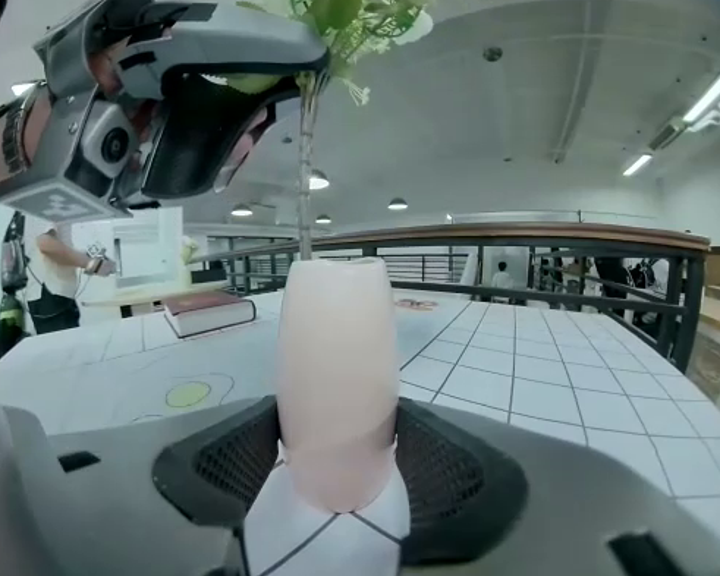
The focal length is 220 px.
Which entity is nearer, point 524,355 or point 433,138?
point 524,355

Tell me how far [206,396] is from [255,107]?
23.9 centimetres

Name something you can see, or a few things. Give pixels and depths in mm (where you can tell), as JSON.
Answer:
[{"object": "checked table", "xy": [574, 349]}, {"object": "stems", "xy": [305, 159]}, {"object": "pale pink vase", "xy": [336, 349], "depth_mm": 79}]

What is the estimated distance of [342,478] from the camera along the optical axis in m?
0.08

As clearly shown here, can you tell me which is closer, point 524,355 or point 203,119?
point 203,119

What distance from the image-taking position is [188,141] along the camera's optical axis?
8.8 centimetres

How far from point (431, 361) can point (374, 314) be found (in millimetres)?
209

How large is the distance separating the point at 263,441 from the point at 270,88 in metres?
0.18

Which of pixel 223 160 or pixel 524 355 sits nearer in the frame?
pixel 223 160

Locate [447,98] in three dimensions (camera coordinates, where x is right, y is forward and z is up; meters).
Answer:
(1.297, 2.457, 2.643)

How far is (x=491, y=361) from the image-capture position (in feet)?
0.82

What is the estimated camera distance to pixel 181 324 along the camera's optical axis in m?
0.31

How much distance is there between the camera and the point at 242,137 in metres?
0.10

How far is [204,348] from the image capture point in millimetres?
275

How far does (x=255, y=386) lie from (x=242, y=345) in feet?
0.40

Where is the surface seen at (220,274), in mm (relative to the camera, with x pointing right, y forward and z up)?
(-995, 1400, 93)

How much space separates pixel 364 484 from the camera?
0.289 feet

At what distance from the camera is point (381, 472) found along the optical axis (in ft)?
0.31
